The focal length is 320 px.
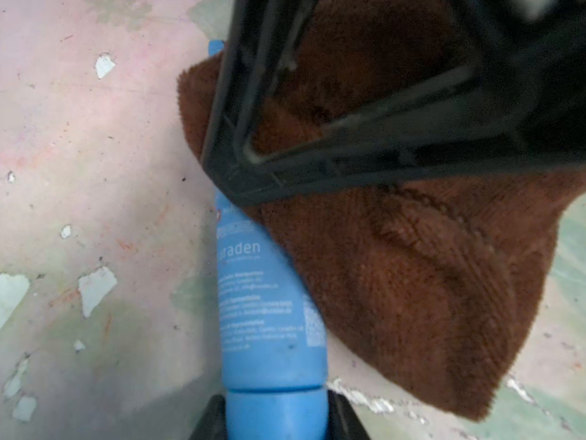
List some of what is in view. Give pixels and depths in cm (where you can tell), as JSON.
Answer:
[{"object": "blue toothpaste tube", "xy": [265, 307], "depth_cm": 8.5}, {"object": "brown cloth", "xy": [421, 268]}]

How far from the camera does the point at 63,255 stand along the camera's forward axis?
0.113 meters

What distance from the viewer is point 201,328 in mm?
106

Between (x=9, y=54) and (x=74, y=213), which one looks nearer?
(x=74, y=213)

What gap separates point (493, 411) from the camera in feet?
0.329

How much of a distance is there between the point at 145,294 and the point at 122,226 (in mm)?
26

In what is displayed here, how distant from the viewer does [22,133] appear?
126mm

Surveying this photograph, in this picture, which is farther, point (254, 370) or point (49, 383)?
point (49, 383)

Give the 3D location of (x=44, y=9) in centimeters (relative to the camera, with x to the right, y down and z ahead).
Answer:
(-11.9, -9.4, 14.4)

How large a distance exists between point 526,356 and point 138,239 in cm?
13.6

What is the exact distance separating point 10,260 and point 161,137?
70 mm

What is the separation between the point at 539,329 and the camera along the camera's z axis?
0.108m

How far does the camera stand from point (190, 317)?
107mm

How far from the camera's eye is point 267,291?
0.086m

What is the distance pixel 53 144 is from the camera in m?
0.125

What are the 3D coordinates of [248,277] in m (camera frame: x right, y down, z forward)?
(-0.013, 0.015, 0.087)

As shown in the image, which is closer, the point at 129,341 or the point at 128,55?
the point at 129,341
